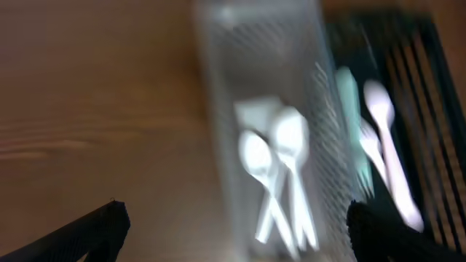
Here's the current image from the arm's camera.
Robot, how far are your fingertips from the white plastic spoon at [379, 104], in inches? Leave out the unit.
11.8
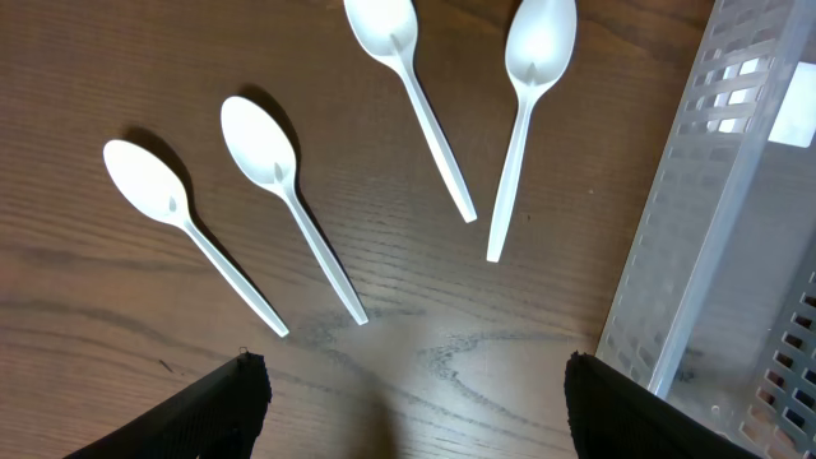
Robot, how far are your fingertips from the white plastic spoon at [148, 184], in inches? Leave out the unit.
9.9
